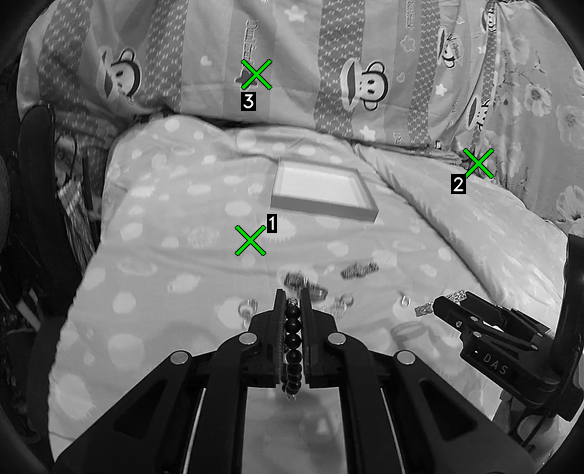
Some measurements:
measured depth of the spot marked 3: 509 millimetres
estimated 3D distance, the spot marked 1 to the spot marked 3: 495 millimetres
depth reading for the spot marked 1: 338 millimetres
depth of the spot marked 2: 845 millimetres
